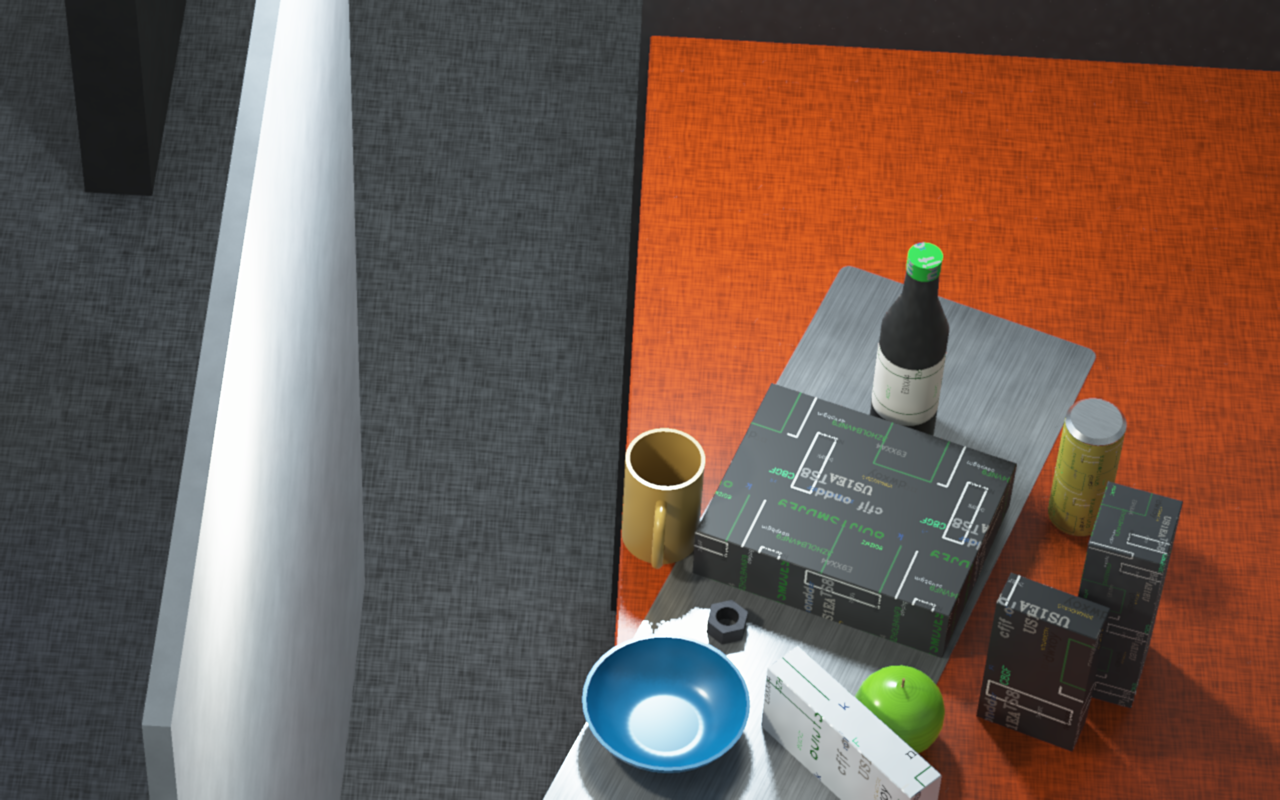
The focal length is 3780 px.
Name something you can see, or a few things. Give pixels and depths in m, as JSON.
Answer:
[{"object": "bottle", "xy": [913, 347], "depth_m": 3.298}]

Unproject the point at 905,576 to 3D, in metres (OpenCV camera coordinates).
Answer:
(0.227, 0.151, 3.238)

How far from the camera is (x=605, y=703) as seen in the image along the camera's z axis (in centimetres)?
319.6

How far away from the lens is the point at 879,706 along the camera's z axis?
3.14 metres

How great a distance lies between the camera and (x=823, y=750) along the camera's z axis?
313.6cm

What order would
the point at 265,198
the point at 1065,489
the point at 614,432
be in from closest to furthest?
the point at 265,198
the point at 1065,489
the point at 614,432

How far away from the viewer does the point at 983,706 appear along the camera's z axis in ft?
10.52

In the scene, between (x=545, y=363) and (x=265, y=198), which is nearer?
(x=265, y=198)

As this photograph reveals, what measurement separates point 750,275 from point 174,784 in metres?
1.05

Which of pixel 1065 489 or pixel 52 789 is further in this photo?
pixel 52 789

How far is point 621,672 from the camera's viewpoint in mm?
3212

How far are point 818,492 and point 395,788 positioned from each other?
1136mm

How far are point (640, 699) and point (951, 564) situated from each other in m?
0.29

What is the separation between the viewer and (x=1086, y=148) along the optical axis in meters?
3.67

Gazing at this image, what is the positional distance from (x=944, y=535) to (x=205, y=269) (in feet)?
5.72

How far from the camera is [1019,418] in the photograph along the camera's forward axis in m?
3.44

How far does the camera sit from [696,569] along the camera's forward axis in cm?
330.1

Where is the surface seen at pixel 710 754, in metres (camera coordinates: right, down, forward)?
(0.059, 0.296, 3.164)
